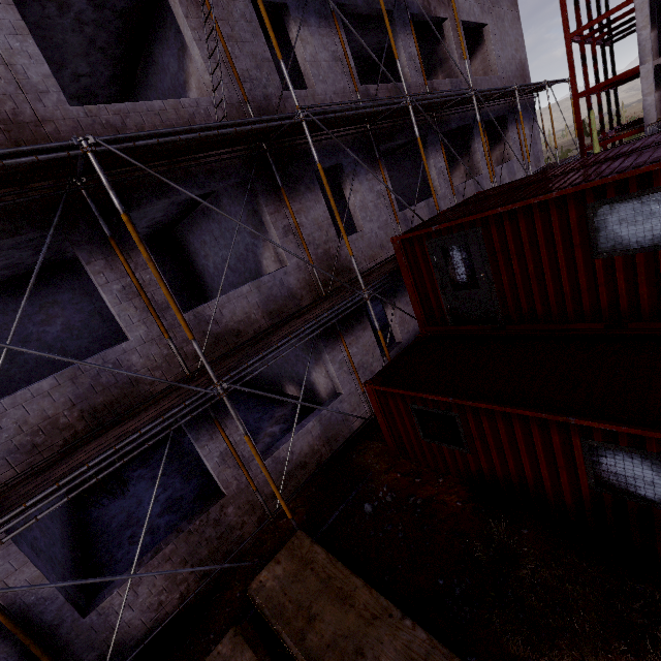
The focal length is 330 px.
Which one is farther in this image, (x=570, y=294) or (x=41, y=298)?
(x=41, y=298)

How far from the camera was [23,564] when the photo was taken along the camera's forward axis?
5.31m

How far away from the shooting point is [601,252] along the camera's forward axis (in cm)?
544

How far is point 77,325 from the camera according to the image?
12148 mm

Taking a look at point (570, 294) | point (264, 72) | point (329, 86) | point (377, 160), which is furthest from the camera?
point (377, 160)

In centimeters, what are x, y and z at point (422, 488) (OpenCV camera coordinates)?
(194, 331, 695)

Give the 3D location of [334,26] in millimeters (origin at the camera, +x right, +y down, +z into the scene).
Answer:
(105, -8829, 9594)

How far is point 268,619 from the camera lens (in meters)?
5.08

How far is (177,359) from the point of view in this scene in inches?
268

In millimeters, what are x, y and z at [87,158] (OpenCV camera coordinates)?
(-3700, -2616, 5027)

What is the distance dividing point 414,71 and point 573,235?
10.2 metres

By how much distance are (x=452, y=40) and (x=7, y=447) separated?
19.3 m

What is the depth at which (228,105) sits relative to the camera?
755 cm

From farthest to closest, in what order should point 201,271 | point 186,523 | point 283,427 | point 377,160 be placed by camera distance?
point 201,271
point 283,427
point 377,160
point 186,523

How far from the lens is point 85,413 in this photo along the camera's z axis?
584 cm

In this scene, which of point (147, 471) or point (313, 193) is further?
point (147, 471)

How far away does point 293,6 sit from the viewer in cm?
870

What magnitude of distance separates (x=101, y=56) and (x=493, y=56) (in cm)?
1710

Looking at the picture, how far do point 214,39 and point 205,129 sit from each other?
3457 mm

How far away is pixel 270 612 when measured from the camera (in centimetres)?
503

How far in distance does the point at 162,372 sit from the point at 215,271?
7031 mm

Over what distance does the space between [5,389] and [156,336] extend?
8.68 meters

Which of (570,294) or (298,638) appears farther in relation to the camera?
(570,294)
